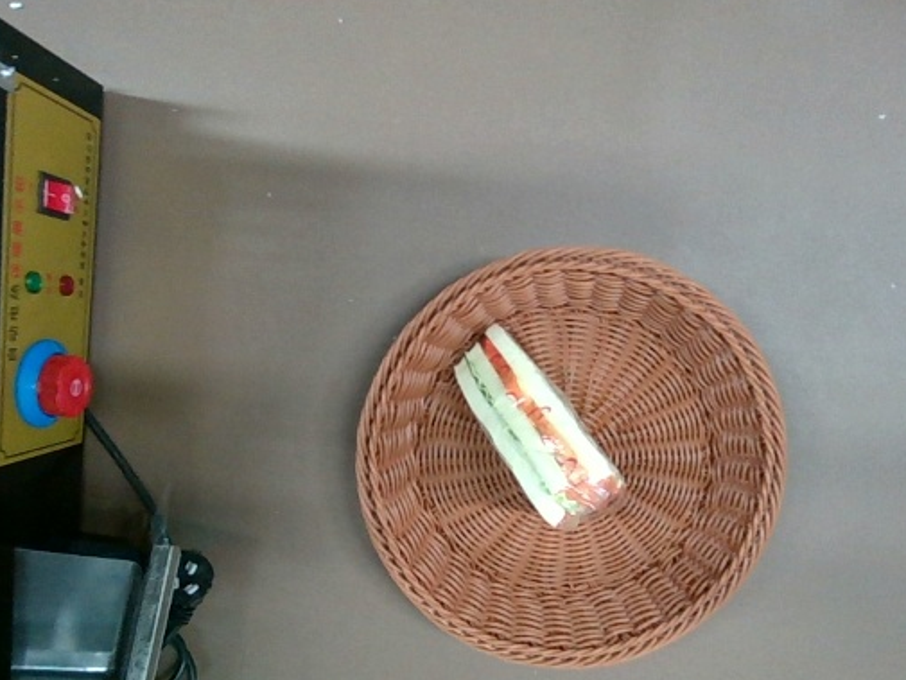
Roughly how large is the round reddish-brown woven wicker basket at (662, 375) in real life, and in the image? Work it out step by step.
True size ≈ 29.0 cm
Edge pixels: (357, 458), (784, 458)
Size in pixels = 784 - 357 = 427 px
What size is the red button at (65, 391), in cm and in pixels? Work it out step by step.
True size ≈ 4.1 cm
Edge pixels: (65, 356), (65, 417)
Size in pixels = 417 - 356 = 61 px
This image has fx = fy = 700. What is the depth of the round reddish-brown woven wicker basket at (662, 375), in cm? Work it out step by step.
Depth = focal length × true size / size in pixels = 700 × 29.0 / 427 = 47.5 cm
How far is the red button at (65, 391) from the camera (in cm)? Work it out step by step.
Depth = focal length × true size / size in pixels = 700 × 4.1 / 61 = 47.0 cm
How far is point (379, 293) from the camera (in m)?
0.511
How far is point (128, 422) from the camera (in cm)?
52.6
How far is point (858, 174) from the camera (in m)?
0.499
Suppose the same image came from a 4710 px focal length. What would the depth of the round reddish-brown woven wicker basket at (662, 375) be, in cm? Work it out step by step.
Depth = focal length × true size / size in pixels = 4710 × 29.0 / 427 = 319.9 cm
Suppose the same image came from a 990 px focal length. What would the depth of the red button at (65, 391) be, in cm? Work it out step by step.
Depth = focal length × true size / size in pixels = 990 × 4.1 / 61 = 66.5 cm
